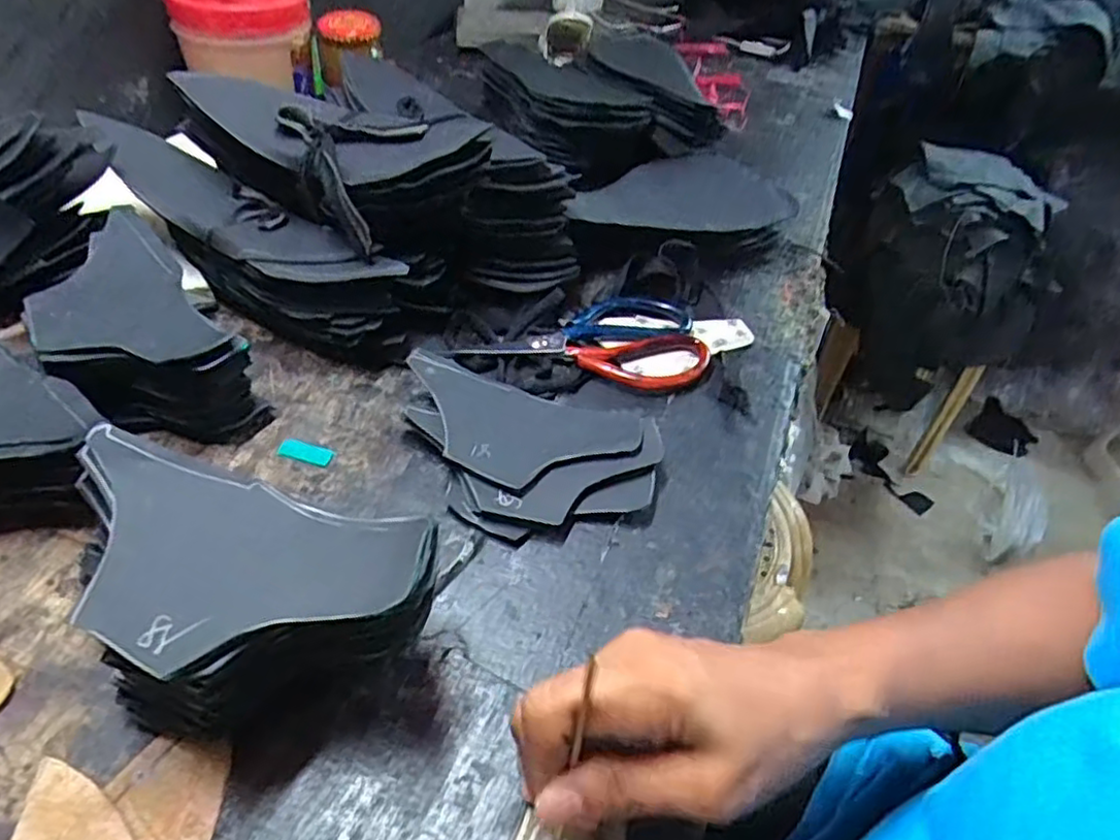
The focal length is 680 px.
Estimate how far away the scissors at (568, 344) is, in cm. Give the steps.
Edge pixels: (453, 349), (684, 388)
Real size across the line of sight ≈ 17.1 cm
Apparent size = √((684 − 453)² + (388 − 349)²) = 234 px
Distance = focal length × real size / apparent size = 680 × 17.1 / 234 = 49.7 cm
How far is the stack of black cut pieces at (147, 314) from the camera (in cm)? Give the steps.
Edge pixels: (92, 235), (256, 433)
Real size across the line of sight ≈ 15.3 cm
Apparent size = √((256 − 92)² + (433 − 235)²) = 257 px
Distance = focal length × real size / apparent size = 680 × 15.3 / 257 = 40.5 cm
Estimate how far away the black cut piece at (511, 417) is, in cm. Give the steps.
Edge pixels: (407, 362), (643, 435)
Real size across the line of sight ≈ 14.8 cm
Apparent size = √((643 − 407)² + (435 − 362)²) = 247 px
Distance = focal length × real size / apparent size = 680 × 14.8 / 247 = 40.7 cm
